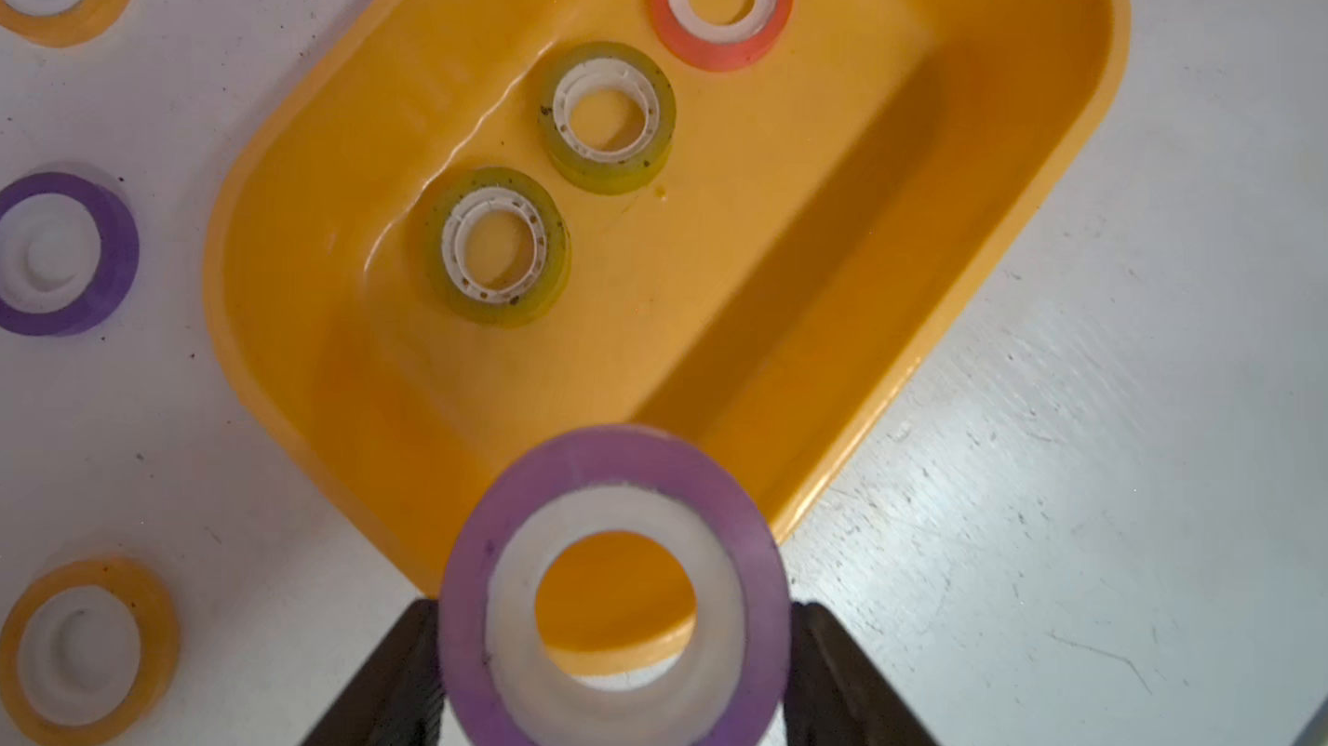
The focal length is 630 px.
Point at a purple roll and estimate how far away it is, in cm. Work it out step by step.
Location: (46, 291)
Opposite edges: (51, 171), (51, 335)
Size in the image = 335 − 171 = 164 px
Real size ≈ 5.4 cm
Depth = focal length × real size ÷ size in the image = 630 × 5.4 ÷ 164 = 20.7 cm
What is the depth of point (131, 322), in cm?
22.2
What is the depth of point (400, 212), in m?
0.220
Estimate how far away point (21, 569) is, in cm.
21.1
